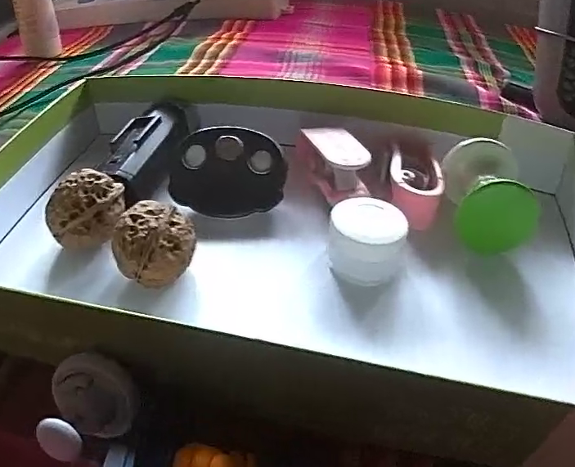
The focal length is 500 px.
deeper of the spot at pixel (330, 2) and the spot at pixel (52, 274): The spot at pixel (330, 2).
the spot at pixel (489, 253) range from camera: 0.184 meters.
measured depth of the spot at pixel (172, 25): 0.421 meters.
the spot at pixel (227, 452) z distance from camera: 0.103 meters.
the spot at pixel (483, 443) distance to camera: 0.112 meters.
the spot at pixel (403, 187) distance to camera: 0.186 meters.
